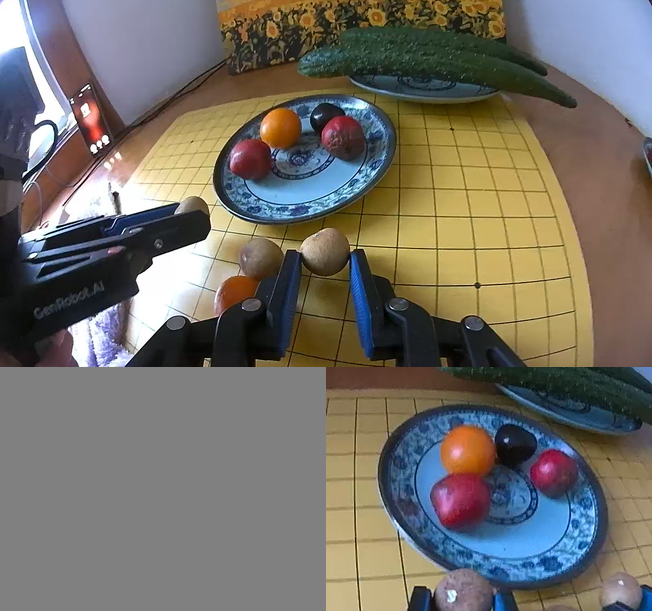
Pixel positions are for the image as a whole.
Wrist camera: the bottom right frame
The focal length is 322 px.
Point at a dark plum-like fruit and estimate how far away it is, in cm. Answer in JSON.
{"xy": [516, 444], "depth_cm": 20.8}
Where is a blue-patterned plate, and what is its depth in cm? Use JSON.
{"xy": [577, 545], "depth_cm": 18.5}
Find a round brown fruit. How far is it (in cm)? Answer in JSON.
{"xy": [462, 598], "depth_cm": 11.3}
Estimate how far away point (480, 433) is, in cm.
18.8
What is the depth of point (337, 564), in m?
0.156
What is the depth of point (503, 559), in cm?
17.5
